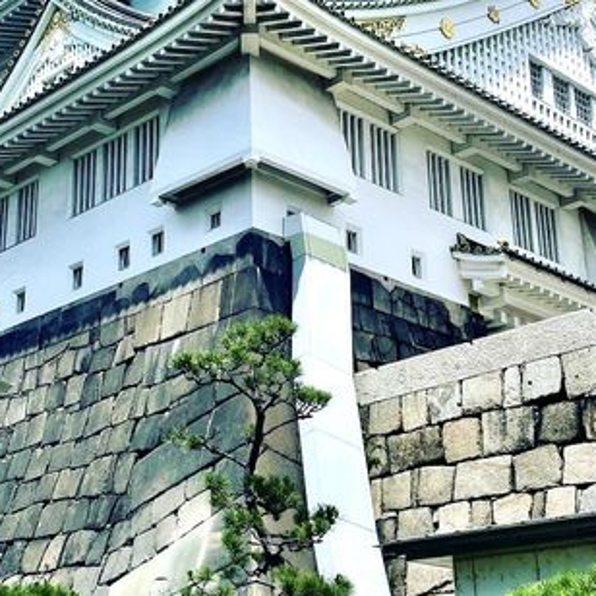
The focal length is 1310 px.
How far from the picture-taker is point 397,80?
1674cm

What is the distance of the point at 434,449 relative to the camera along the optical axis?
13.3m

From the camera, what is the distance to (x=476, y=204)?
18.7 metres

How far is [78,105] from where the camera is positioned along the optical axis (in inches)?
680

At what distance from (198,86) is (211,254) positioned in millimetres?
2401

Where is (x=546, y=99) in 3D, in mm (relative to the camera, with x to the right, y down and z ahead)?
(3900, -3120, 20673)

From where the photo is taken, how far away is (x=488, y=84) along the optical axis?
19507 mm

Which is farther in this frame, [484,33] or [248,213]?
[484,33]

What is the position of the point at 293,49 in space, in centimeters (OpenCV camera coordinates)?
(-6, -307, 1605)

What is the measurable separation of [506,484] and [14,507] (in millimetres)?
7315

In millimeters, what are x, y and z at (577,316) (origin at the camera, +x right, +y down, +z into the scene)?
(2580, 162, 12326)

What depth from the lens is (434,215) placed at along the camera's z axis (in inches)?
704

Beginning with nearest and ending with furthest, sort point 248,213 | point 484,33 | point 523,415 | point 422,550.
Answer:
point 422,550, point 523,415, point 248,213, point 484,33

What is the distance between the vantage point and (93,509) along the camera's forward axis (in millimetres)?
15669

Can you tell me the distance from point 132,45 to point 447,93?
166 inches

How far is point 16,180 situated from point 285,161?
5614 mm

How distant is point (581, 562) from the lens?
996 centimetres

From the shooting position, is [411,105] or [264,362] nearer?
[264,362]

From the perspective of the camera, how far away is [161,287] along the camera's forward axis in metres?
16.1

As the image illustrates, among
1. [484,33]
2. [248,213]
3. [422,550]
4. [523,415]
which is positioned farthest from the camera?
[484,33]

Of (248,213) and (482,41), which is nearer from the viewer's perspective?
(248,213)

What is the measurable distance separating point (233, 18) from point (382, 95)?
2.77 m

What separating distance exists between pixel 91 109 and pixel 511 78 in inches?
262
